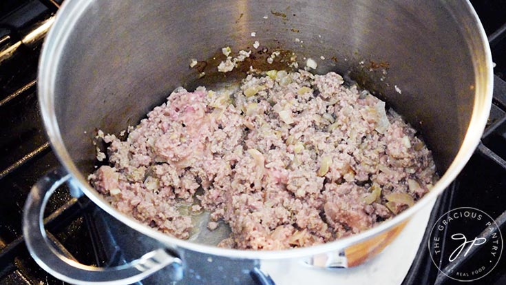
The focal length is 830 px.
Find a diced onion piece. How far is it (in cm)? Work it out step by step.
Pixel: (381, 118)
Edges: (380, 101), (382, 133)
Apparent span = sqrt((382 - 380)^2 + (133 - 101)^2) = 32 px
Actual span: about 2.2 cm
Distance = focal length * actual span / apparent span = 830 * 2.2 / 32 = 57.1 cm
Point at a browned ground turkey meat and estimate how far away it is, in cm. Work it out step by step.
Pixel: (268, 161)
Edges: (89, 178), (431, 156)
Apparent span = sqrt((431 - 89)^2 + (178 - 156)^2) = 343 px
Actual span: about 22.8 cm
Distance = focal length * actual span / apparent span = 830 * 22.8 / 343 = 55.2 cm
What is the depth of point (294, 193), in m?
0.534
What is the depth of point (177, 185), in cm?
54.6
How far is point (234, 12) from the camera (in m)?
0.576
